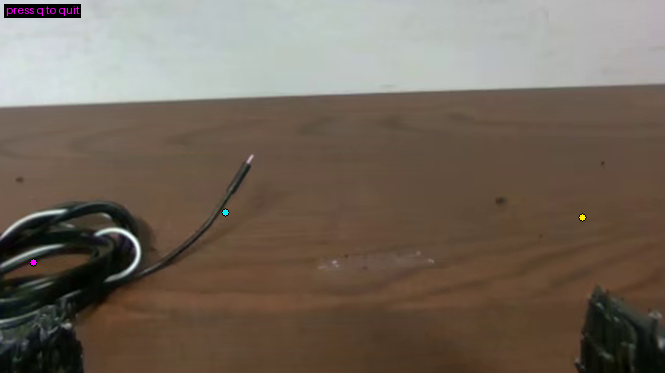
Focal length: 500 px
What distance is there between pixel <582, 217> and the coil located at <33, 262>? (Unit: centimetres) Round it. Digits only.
41

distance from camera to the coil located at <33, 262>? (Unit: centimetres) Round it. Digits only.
36

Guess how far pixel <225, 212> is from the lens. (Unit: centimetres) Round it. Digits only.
41

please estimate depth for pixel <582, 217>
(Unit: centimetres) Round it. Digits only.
38

